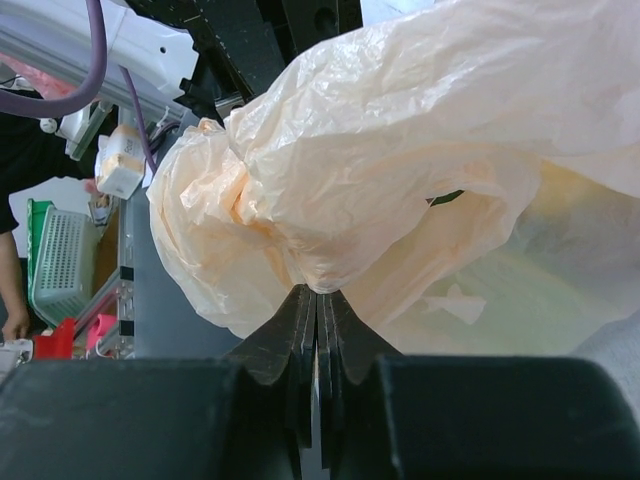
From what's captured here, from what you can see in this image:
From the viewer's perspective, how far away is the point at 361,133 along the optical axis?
0.095 m

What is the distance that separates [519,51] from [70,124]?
1.558 m

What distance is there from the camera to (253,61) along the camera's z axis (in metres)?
0.150

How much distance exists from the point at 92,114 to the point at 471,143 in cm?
146.1

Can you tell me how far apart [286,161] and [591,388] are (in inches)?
3.16

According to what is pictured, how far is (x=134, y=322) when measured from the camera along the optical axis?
75.5 cm

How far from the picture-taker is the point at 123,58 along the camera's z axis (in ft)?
1.381

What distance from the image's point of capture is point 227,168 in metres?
0.124

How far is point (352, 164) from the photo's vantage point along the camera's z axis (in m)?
0.100

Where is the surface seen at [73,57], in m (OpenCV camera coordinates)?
(-0.428, -0.318, 0.682)

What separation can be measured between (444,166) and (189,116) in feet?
2.497

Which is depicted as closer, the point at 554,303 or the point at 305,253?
the point at 305,253

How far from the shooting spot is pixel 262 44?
0.477 ft

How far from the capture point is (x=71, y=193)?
105.24 inches

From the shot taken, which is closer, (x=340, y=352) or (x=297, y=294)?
(x=340, y=352)

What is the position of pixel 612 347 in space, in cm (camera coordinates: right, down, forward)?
(18.5, 6.8, 24.4)
